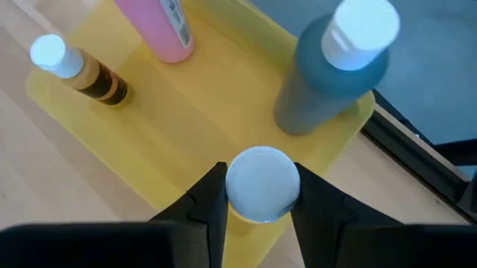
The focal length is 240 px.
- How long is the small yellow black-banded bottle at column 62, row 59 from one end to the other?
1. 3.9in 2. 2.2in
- 1
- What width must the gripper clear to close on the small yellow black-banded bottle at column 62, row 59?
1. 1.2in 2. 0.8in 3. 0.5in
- 1
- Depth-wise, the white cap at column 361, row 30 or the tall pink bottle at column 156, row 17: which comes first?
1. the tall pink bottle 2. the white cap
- 2
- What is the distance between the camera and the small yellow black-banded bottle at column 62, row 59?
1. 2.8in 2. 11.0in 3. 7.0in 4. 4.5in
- 3
